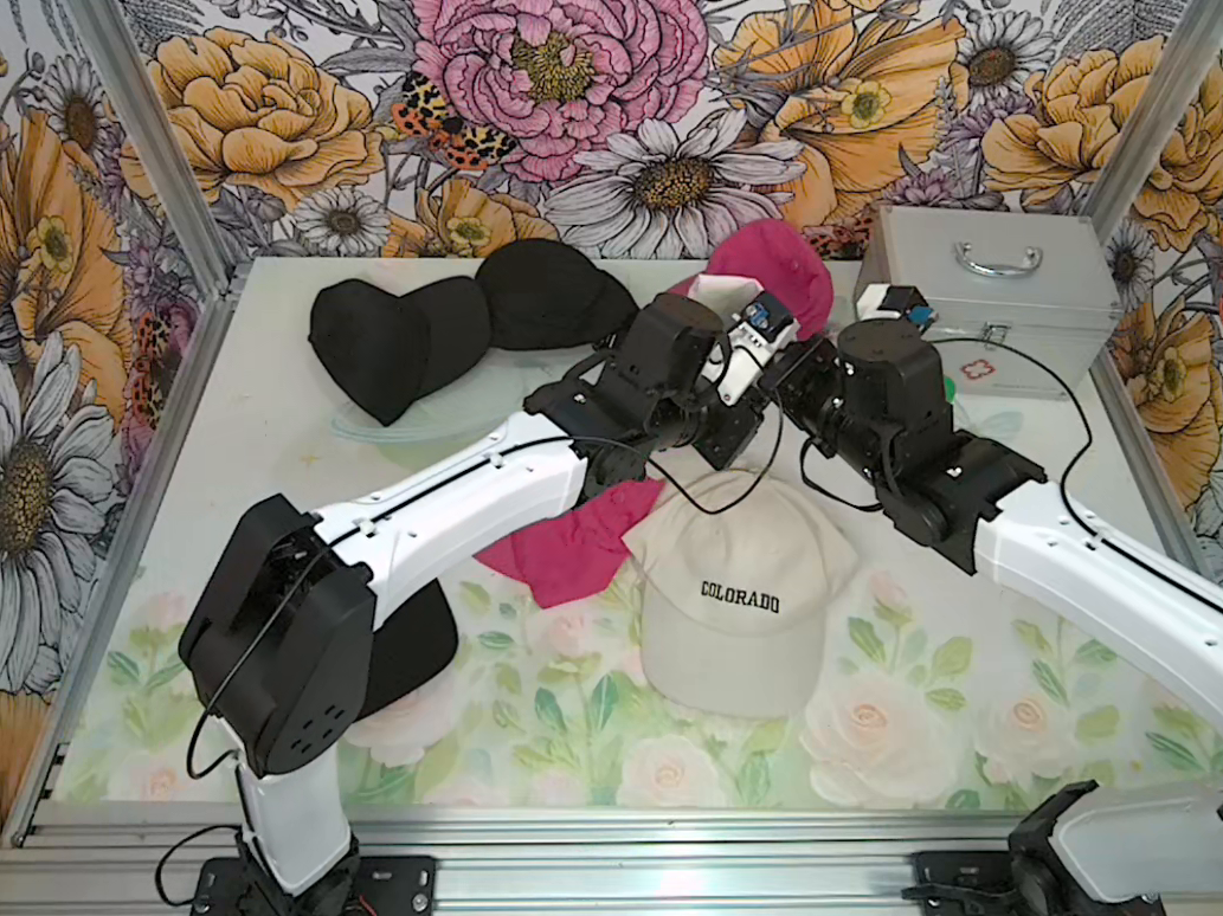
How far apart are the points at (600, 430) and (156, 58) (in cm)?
76.9
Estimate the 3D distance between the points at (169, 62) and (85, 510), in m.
0.512
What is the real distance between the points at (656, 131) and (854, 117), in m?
0.241
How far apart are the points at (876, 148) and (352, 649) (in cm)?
90.5
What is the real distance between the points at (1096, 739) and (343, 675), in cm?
72.7
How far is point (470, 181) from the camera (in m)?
1.172
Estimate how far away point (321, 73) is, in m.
1.049
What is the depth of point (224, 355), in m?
1.145
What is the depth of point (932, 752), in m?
0.840
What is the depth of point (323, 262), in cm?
126.9
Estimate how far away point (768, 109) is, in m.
1.088
